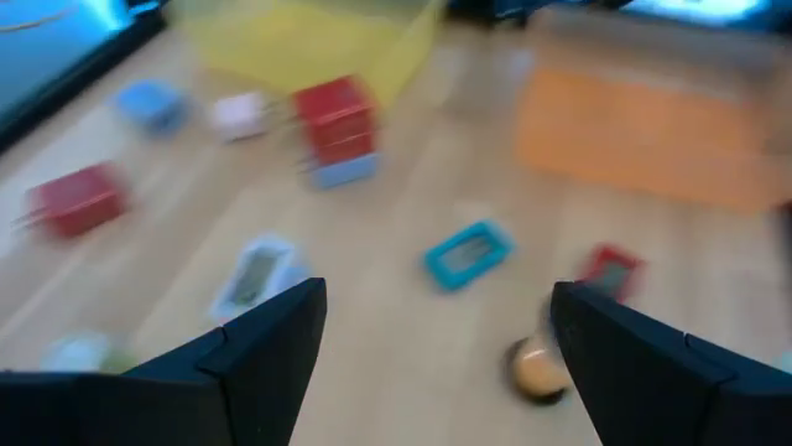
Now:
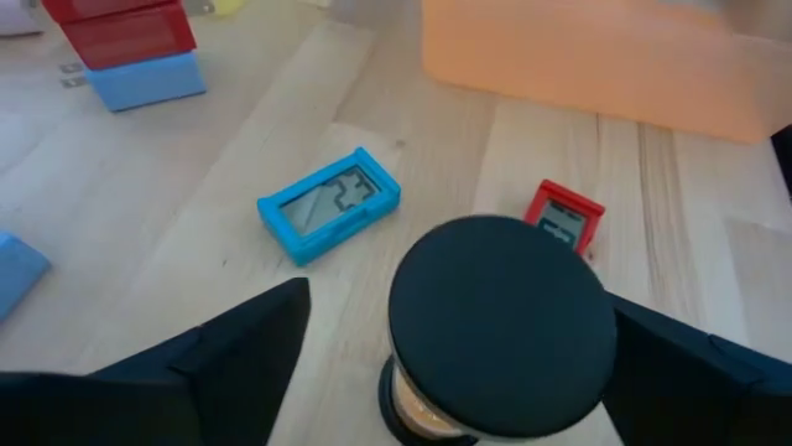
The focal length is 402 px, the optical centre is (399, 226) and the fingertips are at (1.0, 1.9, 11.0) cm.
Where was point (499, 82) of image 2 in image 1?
[571, 168]
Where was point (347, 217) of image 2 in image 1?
[479, 264]
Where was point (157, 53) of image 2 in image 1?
[354, 156]
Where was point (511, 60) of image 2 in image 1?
[581, 157]
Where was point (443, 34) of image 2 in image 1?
[533, 140]
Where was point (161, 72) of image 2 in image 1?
[354, 166]
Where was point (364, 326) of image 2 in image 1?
[489, 331]
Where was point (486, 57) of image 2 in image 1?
[563, 155]
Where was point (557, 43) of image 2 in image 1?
[613, 151]
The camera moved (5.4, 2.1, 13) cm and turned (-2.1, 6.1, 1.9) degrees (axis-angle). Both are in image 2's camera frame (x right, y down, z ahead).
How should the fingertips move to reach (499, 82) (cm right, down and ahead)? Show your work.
Match in image 1: (571, 168)
Lens distortion: small
With the camera's turn undone = (571, 168) rotated by (2.1, -6.1, -1.9) degrees = (521, 151)
Shift in y = 151 - 82 = 69 px
Pixels from centre = 151 - 226 = -75 px
Depth = (focal length * move down - pixels from centre * move ahead) / shift = (402 * 2.1 - (-75) * 13) / 69 = (844.2 - (-975)) / 69 = 1819.2 / 69 = 26.4 cm
Right of the camera = (x - centre x) * depth / focal length = (499 - 399) * 26.4 / 402 = 6.6 cm
Down from the camera = (y - centre y) * depth / focal length = (82 - 226) * 26.4 / 402 = -9.5 cm
Offset = (right, down, depth) - fingertips = (6.6, -9.5, 26.4) - (1.0, 1.9, 11.0) = (5.6, -11.4, 15.4) cm
Between the fingers? no
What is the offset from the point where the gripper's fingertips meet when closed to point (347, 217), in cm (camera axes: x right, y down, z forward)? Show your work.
Match in image 1: (479, 264)
Lens distortion: small
With the camera's turn undone = (479, 264) rotated by (2.1, -6.1, -1.9) degrees = (436, 247)
Shift in x = 436 - 347 = 89 px
Pixels from centre = 436 - 399 = 37 px
Depth = (focal length * move right - pixels from centre * move ahead) / shift = (402 * 5.4 - 37 * 13) / 89 = (2170.8 - 481) / 89 = 1689.8 / 89 = 19.0 cm
Right of the camera = (x - centre x) * depth / focal length = (347 - 399) * 19.0 / 402 = -2.5 cm
Down from the camera = (y - centre y) * depth / focal length = (217 - 226) * 19.0 / 402 = -0.4 cm
Offset = (right, down, depth) - fingertips = (-2.5, -0.4, 19.0) - (1.0, 1.9, 11.0) = (-3.5, -2.3, 8.0) cm
Between the fingers? no
